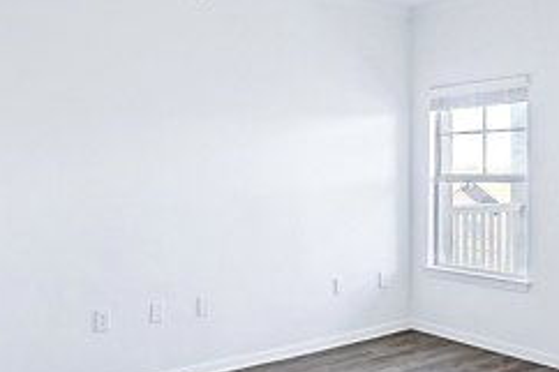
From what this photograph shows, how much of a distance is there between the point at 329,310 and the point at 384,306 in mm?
604

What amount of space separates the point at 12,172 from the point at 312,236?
2245mm

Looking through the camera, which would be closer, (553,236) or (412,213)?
(553,236)

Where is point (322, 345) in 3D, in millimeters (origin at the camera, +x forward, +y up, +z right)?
(4866, -1190, 307)

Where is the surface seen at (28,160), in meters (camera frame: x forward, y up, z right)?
(3.52, 0.14, -1.40)

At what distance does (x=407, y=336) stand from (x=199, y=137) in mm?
2391

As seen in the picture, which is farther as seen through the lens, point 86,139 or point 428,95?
point 428,95

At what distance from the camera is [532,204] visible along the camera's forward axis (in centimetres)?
467

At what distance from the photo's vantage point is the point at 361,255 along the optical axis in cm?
514

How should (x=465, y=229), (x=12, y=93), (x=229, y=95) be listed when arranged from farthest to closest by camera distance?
(x=465, y=229), (x=229, y=95), (x=12, y=93)

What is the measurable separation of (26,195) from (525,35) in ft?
11.5

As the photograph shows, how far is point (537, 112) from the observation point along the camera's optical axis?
4.63 metres

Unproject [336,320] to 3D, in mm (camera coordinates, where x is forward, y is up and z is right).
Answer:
(4973, -1021, 419)

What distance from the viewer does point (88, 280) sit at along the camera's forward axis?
12.3ft

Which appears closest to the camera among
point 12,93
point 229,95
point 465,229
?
point 12,93

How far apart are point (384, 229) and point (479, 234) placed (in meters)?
0.72

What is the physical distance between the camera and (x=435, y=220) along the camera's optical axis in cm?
540

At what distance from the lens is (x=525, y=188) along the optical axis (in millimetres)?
4738

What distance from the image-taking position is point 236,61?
441 cm

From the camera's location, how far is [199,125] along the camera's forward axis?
4234 millimetres

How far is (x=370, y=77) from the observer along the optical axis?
204 inches

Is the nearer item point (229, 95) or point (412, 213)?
point (229, 95)

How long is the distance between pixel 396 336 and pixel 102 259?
2563 mm
